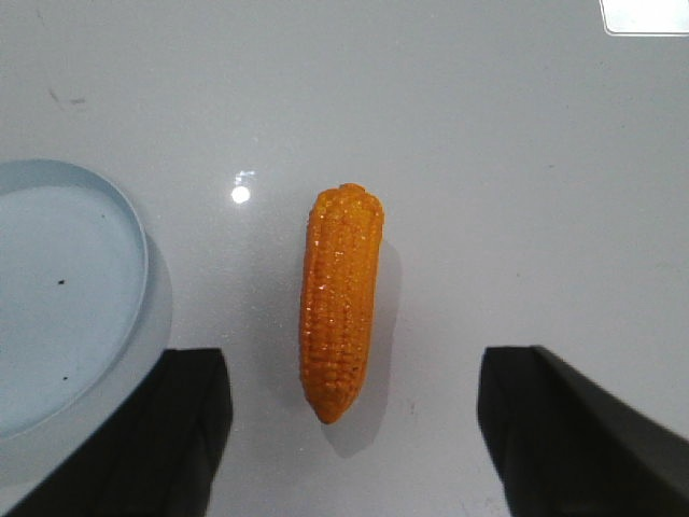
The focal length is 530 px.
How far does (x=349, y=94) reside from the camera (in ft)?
1.291

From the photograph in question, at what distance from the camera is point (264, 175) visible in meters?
0.368

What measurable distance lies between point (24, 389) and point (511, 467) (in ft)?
1.021

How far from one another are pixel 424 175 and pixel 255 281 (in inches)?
5.30

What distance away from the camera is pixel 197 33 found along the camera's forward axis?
1.393ft

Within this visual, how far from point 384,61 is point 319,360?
241 mm

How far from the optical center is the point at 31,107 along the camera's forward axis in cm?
40.1

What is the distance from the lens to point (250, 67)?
0.408 meters

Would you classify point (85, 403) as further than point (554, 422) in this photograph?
Yes

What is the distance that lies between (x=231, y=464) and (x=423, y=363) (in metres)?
0.121

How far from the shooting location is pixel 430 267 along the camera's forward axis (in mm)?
335

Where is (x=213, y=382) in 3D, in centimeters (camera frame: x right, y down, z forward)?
(-2.4, 2.6, 10.2)

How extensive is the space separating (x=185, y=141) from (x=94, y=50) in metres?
0.121

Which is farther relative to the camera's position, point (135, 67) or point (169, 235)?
point (135, 67)

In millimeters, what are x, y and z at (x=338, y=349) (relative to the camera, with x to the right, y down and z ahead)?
(-1, 54, 277)

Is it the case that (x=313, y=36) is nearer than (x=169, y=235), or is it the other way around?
(x=169, y=235)

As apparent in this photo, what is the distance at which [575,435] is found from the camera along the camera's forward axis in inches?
3.41

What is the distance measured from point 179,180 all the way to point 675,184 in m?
0.333

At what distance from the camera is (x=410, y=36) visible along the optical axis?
1.357ft

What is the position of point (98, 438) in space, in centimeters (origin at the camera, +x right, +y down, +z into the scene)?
(-3.9, 3.1, 8.5)

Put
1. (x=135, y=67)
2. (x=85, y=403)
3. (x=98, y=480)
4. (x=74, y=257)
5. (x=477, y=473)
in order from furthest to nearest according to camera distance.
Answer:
(x=135, y=67) → (x=74, y=257) → (x=85, y=403) → (x=477, y=473) → (x=98, y=480)

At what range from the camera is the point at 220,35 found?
42.3 centimetres

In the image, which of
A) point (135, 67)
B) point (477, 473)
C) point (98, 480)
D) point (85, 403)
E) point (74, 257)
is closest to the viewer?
point (98, 480)
